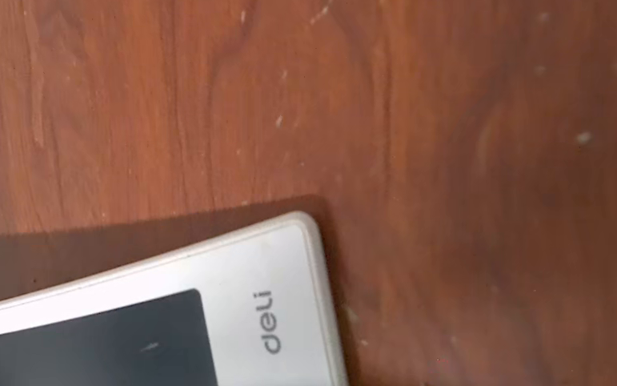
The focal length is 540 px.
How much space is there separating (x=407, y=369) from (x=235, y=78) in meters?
0.058

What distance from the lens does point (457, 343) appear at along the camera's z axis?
8.0 cm

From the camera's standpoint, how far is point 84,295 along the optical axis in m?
0.116

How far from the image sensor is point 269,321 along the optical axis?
0.308ft

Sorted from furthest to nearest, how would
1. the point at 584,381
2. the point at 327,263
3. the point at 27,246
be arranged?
the point at 27,246 > the point at 327,263 > the point at 584,381

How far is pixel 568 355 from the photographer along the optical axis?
71mm

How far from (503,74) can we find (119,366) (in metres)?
0.093

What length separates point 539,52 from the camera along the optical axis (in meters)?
0.072

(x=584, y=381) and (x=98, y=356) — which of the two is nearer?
(x=584, y=381)

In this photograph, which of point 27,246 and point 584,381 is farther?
point 27,246

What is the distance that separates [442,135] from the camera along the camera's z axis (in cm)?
8.0

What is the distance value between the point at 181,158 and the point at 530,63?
0.070m

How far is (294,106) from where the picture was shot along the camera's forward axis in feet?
0.315

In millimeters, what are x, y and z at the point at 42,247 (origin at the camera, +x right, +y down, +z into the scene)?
(-86, 16, 164)

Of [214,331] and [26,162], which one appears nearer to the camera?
[214,331]

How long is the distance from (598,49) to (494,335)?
1.36 inches

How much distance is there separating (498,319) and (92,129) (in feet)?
0.355

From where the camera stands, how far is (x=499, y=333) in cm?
7.6

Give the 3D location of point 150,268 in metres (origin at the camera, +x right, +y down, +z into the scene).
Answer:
(-0.033, 0.015, 0.106)

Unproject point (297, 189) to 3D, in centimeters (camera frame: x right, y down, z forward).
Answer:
(-0.3, 0.0, 9.7)

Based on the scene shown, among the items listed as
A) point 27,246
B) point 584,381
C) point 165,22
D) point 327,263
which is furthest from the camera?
point 27,246

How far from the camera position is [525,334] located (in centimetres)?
7.4

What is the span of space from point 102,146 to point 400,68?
85mm
